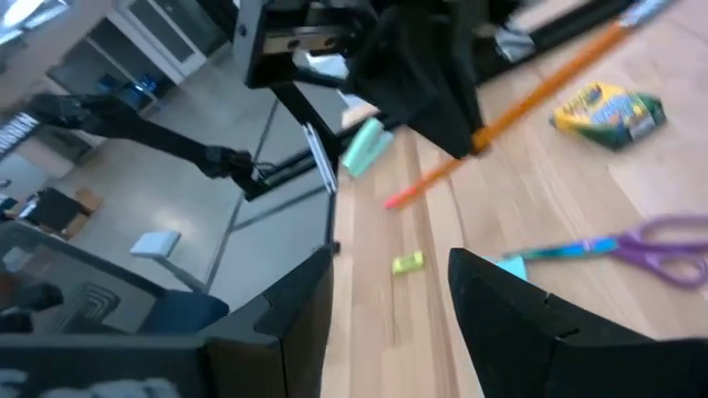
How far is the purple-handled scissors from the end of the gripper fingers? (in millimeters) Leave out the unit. 371
